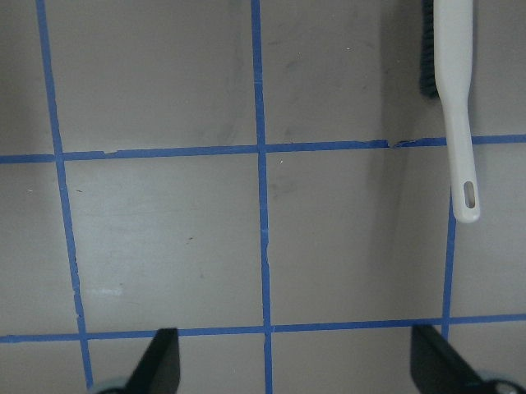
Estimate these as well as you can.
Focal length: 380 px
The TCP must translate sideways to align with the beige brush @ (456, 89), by 18.7 centimetres right.
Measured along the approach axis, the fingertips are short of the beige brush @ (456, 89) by 24.9 centimetres.
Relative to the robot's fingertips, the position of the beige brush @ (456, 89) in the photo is higher.
